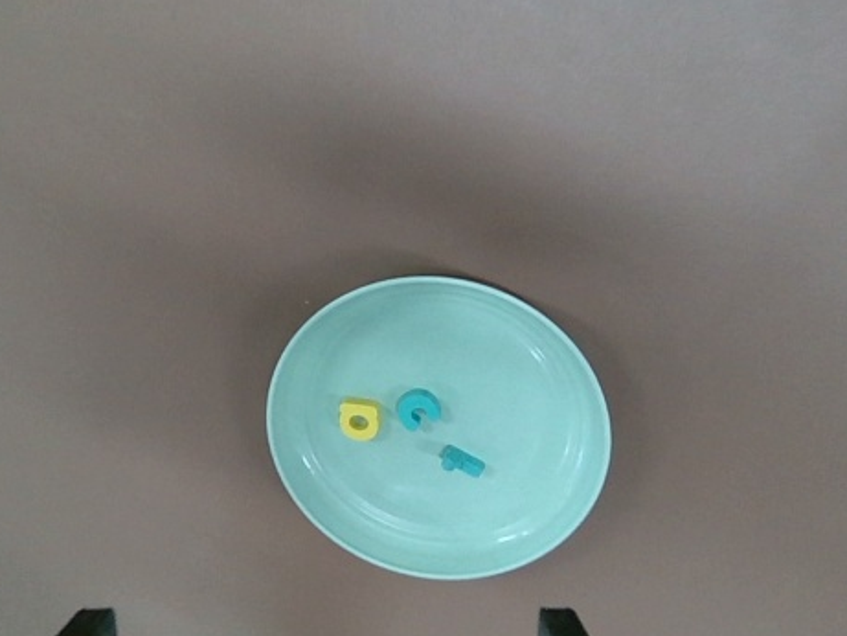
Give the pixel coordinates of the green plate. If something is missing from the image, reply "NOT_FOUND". <517, 513>
